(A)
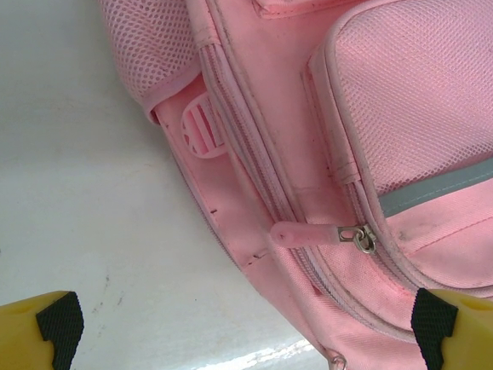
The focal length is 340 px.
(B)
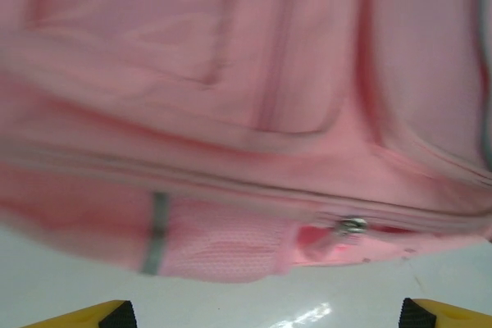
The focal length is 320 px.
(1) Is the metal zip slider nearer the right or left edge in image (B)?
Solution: right
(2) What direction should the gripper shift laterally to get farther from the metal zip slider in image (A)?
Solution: left
